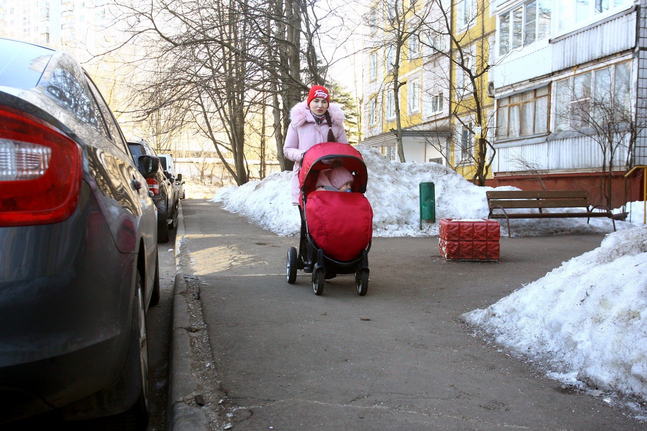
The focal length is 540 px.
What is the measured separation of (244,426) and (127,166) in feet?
5.01

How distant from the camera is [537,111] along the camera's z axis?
1936 cm

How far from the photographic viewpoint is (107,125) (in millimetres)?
3252

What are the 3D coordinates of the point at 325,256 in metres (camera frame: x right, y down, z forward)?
(0.02, 0.40, 5.17)

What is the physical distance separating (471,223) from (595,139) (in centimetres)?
946

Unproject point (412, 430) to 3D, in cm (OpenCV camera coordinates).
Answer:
(42, 102, 255)

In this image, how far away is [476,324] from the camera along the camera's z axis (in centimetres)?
439

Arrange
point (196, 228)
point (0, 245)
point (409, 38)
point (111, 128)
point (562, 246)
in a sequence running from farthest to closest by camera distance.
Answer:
point (409, 38)
point (196, 228)
point (562, 246)
point (111, 128)
point (0, 245)

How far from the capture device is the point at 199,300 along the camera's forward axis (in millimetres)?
4949

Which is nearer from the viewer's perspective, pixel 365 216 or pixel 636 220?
pixel 365 216

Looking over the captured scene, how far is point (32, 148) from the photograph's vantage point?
180 centimetres

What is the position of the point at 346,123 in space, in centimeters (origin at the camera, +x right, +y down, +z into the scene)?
(193, -785, 4597)

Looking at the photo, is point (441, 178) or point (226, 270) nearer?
point (226, 270)

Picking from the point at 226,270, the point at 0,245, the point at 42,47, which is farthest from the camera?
the point at 226,270

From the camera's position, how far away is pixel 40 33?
64.2 meters

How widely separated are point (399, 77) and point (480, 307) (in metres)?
29.0

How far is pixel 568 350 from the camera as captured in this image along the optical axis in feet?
11.0

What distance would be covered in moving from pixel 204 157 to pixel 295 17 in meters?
43.9

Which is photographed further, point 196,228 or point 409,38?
point 409,38

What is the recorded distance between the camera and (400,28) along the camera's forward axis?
17.3 m

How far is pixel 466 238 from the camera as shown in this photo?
777 centimetres

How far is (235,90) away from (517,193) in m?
7.29

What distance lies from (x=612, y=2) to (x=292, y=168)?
10569 millimetres
